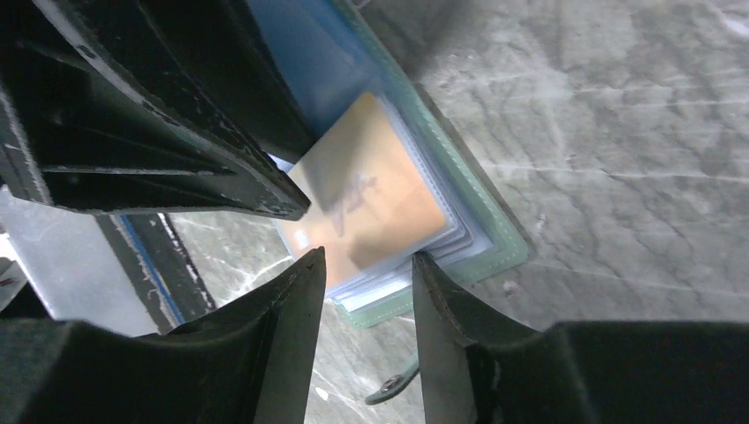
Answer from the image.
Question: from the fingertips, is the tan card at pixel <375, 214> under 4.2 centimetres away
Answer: Yes.

